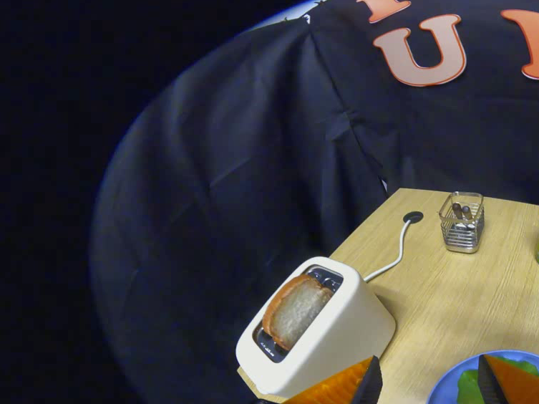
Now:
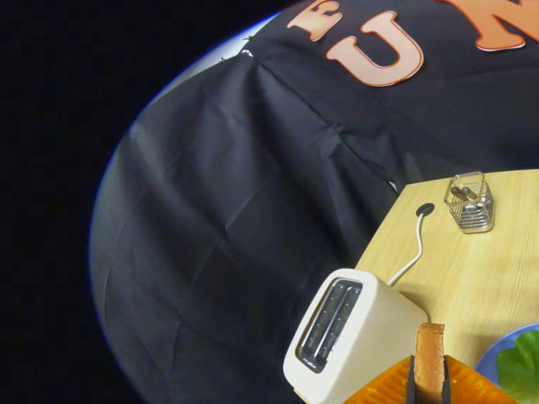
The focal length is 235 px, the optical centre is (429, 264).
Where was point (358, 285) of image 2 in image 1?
[338, 278]
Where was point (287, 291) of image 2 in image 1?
[249, 266]
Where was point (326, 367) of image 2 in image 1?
[287, 357]
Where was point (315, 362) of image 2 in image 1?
[274, 350]
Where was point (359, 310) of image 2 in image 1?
[335, 303]
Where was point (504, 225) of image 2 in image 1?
[489, 251]
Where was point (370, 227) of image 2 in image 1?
[350, 220]
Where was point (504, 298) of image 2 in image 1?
[474, 320]
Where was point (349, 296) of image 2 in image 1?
[325, 287]
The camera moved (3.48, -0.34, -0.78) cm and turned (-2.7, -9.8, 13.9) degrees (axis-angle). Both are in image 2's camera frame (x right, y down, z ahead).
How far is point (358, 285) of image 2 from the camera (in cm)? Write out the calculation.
Match in image 1: (338, 278)
Lens distortion: small
Without the rotation = (338, 278) rotated by (2.7, 9.8, -13.9) degrees = (386, 282)
Disparity in x = 386 - 358 = 28 px
Pixels from centre = 386 - 429 = -43 px
Depth = (focal length × move right - pixels from centre × move ahead) / disparity = (235 × 3.48 - (-43) × (-0.78)) / 28 = (817.8 - 33.54) / 28 = 784.26 / 28 = 28.0 cm
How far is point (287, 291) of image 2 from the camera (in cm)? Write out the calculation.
Match in image 1: (249, 266)
Lens distortion: too large to triangulate
Estimated depth ≈ 78.8 cm
